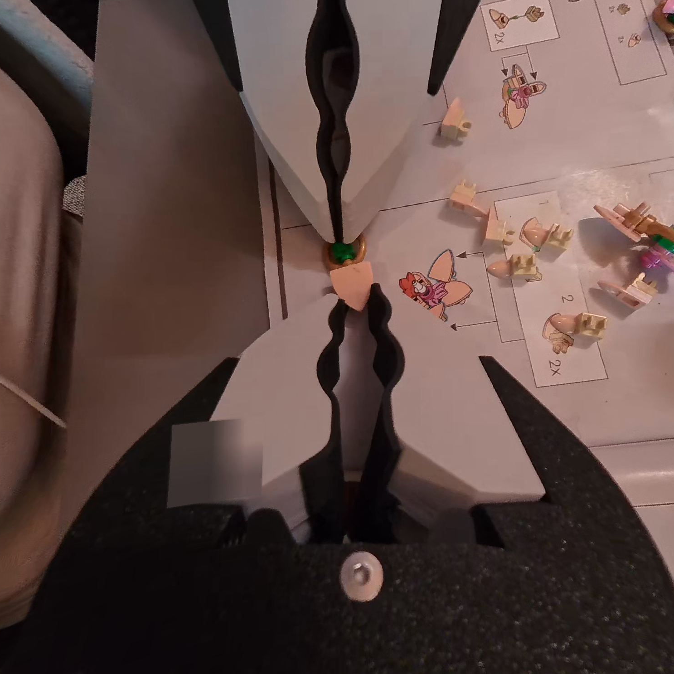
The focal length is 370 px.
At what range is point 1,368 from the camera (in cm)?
15.4

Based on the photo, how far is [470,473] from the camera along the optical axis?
0.066m

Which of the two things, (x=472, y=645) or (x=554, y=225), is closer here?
(x=472, y=645)

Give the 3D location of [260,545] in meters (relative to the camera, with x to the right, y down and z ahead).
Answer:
(-0.011, 0.031, 0.058)

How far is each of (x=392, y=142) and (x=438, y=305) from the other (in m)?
0.061

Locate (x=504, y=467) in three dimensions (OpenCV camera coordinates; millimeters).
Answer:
(32, 24, 66)

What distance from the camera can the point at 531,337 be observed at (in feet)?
0.428

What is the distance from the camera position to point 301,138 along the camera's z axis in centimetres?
11.7

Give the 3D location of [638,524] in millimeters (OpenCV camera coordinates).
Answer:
(49, 30, 57)

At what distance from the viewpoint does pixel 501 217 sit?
0.460ft

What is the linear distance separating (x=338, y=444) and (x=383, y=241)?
9.8 centimetres

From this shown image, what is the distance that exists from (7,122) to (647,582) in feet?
0.851

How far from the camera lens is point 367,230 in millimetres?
151

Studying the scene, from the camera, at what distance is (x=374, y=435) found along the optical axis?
13.7 centimetres

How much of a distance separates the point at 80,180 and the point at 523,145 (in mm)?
240

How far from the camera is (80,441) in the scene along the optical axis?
0.164 meters

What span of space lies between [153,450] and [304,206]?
0.313ft

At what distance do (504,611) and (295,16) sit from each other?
140mm

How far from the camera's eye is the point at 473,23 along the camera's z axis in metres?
0.155
